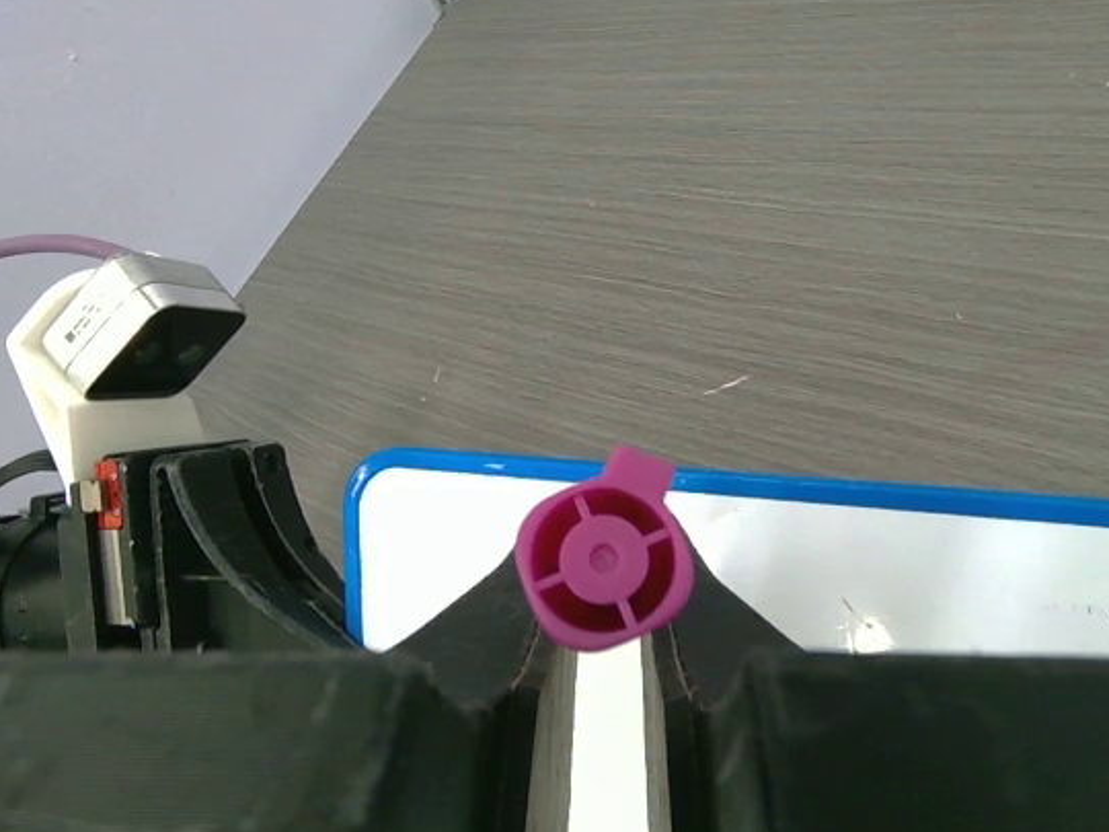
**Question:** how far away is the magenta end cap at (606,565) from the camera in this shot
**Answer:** Looks like 0.084 m.

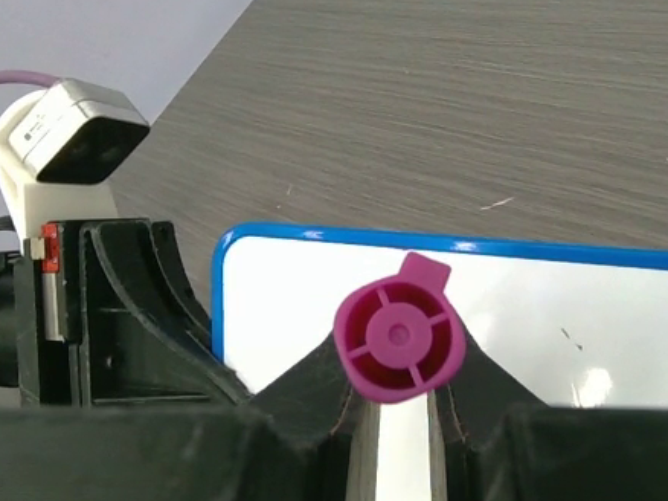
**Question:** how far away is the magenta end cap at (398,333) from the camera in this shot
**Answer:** Looks like 0.085 m.

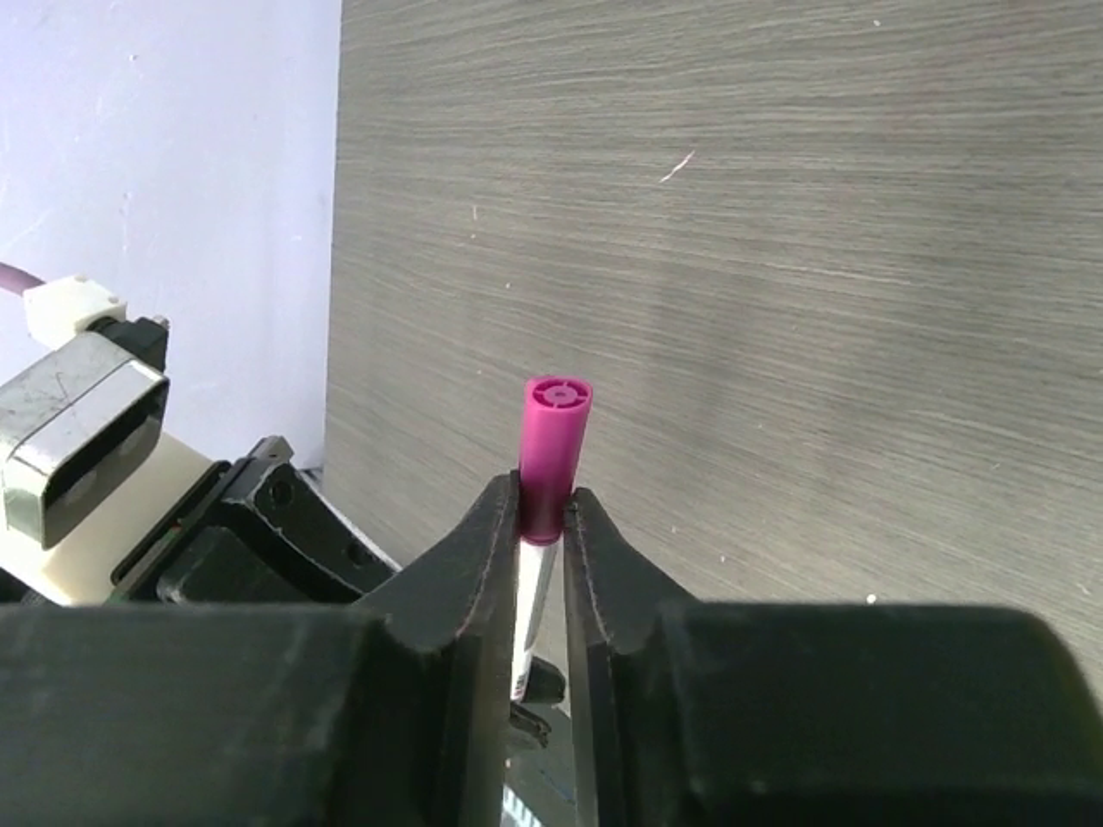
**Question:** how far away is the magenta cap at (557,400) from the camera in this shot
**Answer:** Looks like 0.127 m.

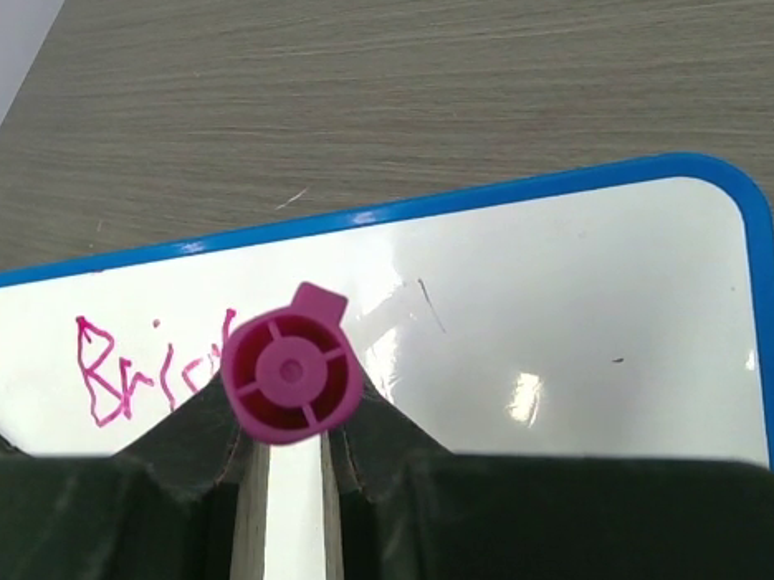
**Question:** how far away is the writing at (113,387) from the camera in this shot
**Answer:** Looks like 0.246 m.

